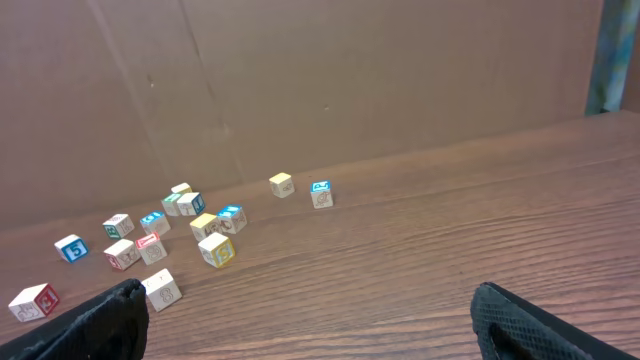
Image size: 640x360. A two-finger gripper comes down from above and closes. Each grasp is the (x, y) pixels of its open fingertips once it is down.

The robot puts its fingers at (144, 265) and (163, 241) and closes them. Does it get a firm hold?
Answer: Yes

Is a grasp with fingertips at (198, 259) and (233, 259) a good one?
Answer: Yes

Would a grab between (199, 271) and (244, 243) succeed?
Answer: Yes

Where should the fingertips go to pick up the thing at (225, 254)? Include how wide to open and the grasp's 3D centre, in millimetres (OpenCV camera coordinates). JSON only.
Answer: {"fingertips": [[197, 265], [240, 245]], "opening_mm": 59, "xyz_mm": [-128, 100, 426]}

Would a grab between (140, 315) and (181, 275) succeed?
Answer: Yes

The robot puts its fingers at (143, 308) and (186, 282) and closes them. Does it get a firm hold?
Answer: Yes

